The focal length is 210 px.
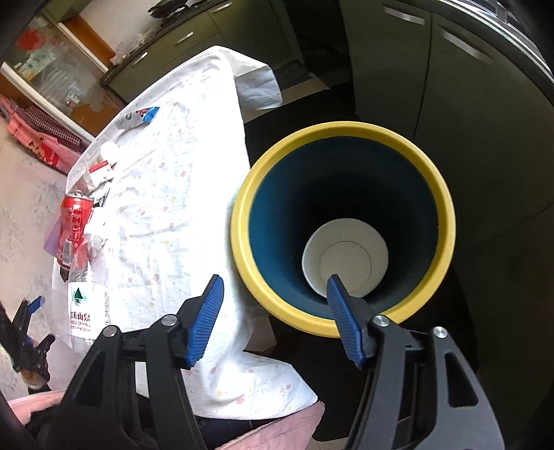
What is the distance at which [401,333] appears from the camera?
6.2cm

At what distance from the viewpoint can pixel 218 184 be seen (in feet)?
0.72

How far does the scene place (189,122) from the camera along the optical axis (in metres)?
0.25

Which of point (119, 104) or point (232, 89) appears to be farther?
point (119, 104)

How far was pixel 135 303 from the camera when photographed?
0.615 ft

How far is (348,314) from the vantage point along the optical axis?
80 millimetres

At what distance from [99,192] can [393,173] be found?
437 mm

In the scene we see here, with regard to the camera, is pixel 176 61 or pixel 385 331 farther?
pixel 176 61

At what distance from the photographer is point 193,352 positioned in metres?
0.07

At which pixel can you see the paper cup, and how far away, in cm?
(346,256), 31.9 cm

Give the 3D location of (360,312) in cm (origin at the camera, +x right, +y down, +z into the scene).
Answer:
(3.6, 3.6, 7.9)

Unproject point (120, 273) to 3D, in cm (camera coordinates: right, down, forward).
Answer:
(-19.2, 5.9, 21.0)

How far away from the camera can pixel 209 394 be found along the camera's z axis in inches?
5.42

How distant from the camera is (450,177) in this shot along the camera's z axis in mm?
441

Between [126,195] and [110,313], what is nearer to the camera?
[110,313]

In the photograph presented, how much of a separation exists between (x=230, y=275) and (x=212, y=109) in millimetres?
216

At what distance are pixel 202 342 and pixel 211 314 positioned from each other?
0.02 m

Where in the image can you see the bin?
(447,222)

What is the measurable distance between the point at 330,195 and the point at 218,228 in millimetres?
181
